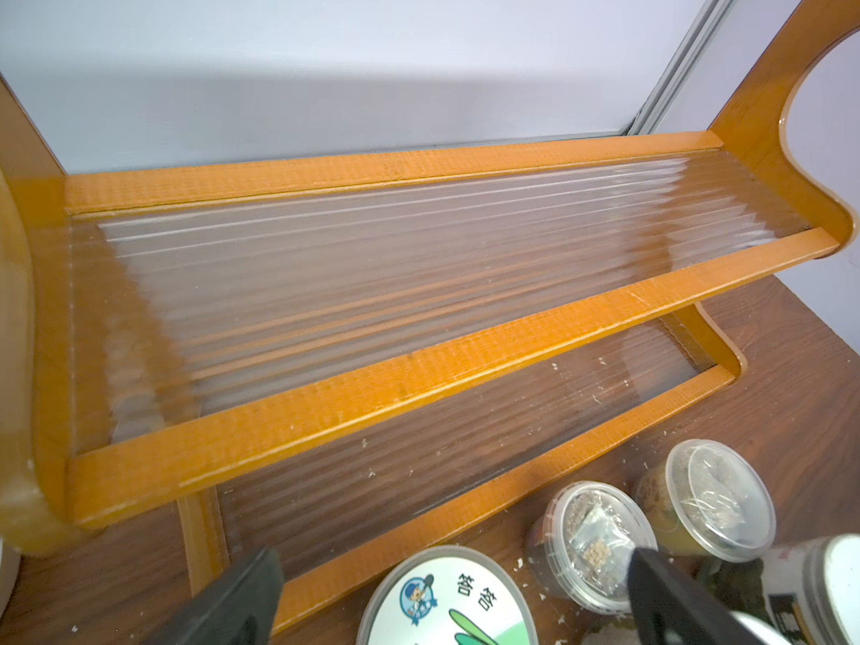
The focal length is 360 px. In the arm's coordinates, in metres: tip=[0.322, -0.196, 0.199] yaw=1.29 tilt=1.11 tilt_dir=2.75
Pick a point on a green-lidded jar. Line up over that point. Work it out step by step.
Green-lidded jar: pixel (451, 608)
Where the gripper would land: (403, 579)
Gap right in the image ≈ 0.023 m
Gap up in the image ≈ -0.011 m
Image right, in the arm's axes = (cos(yaw), sin(yaw)) = (cos(1.29), sin(1.29)) = (0.277, 0.961)
Image up, in the arm's axes = (-sin(yaw), cos(yaw)) = (-0.961, 0.277)
Move = gap right × image right + gap up × image up = 0.023 × (0.277, 0.961) + (-0.011) × (-0.961, 0.277) = (0.017, 0.019) m
Goal = tip + move = (0.322, -0.196) + (0.017, 0.019) = (0.339, -0.177) m
Length of the move = √(0.017² + 0.019²) = 0.025 m
Already lined up (within 0.02 m)? 0.025 ≥ 0.02, so no
